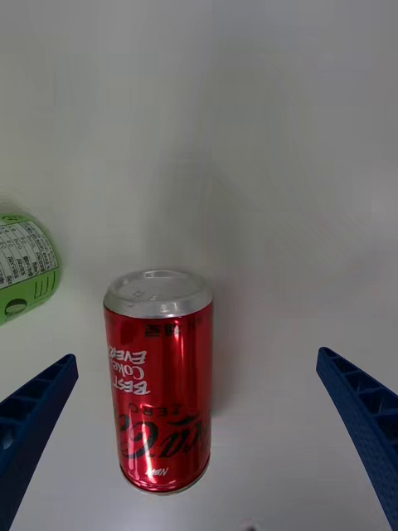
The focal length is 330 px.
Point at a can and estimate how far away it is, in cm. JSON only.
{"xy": [161, 338], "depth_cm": 13.8}
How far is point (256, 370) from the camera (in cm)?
18.4
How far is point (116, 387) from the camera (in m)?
0.15
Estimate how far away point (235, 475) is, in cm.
21.1
